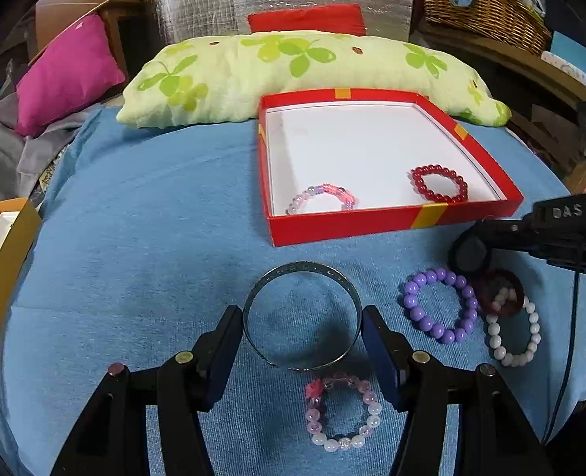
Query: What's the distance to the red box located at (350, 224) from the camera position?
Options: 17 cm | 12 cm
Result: 17 cm
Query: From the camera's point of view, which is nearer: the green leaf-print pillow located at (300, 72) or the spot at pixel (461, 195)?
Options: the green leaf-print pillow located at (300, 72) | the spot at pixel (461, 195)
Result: the spot at pixel (461, 195)
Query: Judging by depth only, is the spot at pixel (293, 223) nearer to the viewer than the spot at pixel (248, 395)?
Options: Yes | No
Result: No
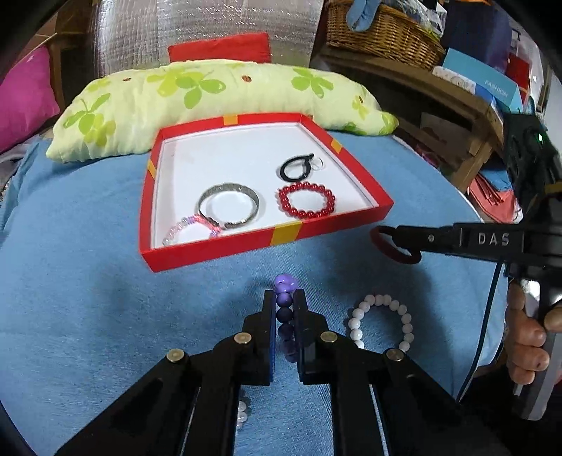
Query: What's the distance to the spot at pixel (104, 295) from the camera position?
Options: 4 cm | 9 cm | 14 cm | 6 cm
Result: 14 cm
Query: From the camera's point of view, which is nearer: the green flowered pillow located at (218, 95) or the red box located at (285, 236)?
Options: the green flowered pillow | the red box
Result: the red box
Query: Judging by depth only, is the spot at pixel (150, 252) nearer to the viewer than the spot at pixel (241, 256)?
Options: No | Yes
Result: Yes
